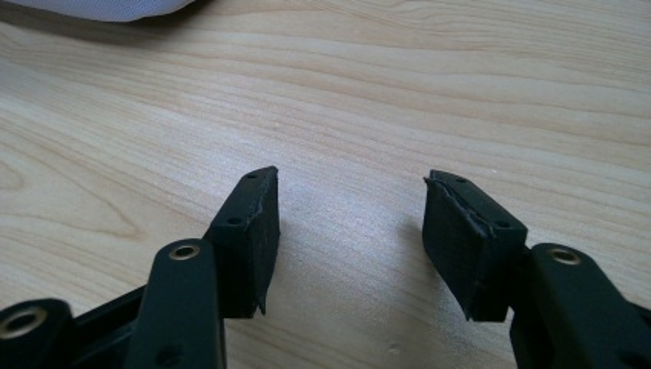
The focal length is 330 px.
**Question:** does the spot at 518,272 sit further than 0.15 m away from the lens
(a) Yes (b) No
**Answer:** b

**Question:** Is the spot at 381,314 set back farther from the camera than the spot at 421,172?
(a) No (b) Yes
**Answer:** a

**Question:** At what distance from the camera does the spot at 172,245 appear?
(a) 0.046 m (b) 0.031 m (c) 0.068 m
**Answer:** c

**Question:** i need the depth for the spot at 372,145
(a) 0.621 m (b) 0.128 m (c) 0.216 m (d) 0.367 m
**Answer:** b

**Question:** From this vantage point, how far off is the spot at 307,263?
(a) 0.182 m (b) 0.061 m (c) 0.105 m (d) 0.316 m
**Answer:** c

